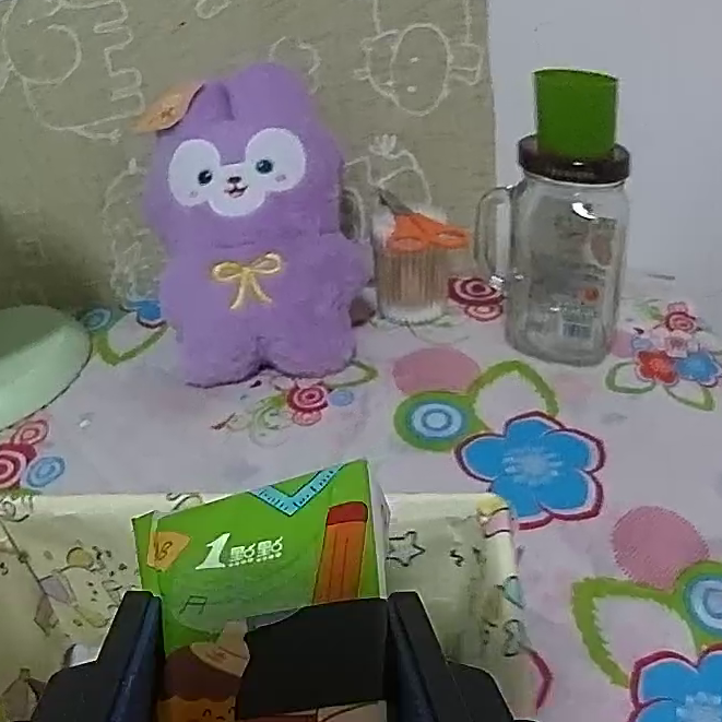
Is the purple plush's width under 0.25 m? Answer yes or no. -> yes
